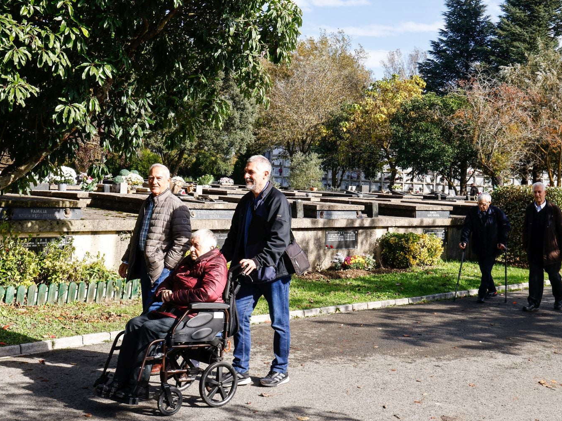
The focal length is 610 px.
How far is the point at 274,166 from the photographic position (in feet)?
183

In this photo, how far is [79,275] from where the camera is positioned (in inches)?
353

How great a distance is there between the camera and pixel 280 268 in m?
5.30

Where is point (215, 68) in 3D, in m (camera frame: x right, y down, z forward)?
(-0.91, -1.99, 8.70)

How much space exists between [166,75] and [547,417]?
6.47m

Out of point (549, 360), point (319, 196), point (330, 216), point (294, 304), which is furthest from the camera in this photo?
point (319, 196)

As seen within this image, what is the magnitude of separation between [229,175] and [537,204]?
42.0 meters

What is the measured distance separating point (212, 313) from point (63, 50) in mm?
3889

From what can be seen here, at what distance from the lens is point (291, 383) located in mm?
5518

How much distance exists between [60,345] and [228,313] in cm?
265

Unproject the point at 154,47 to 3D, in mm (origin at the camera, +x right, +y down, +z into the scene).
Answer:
(-1800, -2321, 8907)

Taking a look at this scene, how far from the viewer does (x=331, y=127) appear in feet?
150

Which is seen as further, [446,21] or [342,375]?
[446,21]

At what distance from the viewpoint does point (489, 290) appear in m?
10.5

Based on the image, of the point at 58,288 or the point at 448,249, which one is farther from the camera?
the point at 448,249

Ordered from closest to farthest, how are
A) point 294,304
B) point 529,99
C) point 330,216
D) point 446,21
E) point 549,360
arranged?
point 549,360 → point 294,304 → point 330,216 → point 529,99 → point 446,21

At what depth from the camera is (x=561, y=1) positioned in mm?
45735

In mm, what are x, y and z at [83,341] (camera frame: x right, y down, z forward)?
(-2141, 1426, 6875)

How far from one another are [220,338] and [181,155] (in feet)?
122

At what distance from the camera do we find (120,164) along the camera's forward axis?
155ft

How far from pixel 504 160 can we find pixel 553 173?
29.8 ft

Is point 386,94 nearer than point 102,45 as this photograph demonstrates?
No

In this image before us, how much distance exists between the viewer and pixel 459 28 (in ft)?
162
